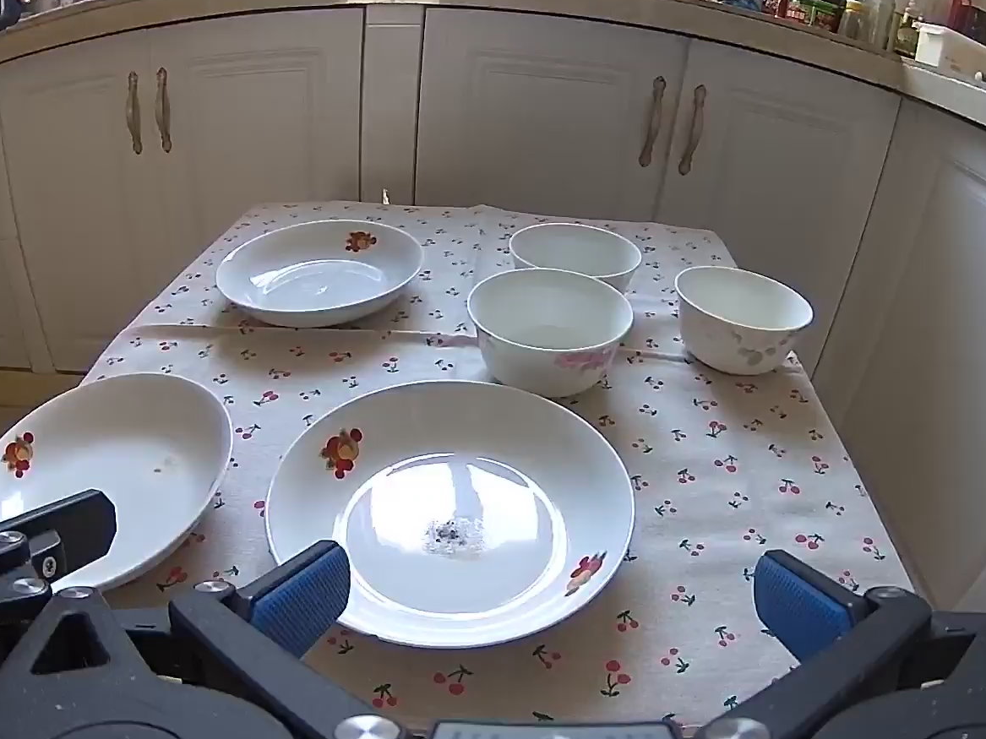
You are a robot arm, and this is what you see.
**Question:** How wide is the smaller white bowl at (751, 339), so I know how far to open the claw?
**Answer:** 8.5 cm.

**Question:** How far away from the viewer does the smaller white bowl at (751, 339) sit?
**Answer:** 42.2 cm.

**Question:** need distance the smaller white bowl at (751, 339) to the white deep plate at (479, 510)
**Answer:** 22.5 cm.

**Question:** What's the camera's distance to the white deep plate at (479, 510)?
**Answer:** 32.5 cm.

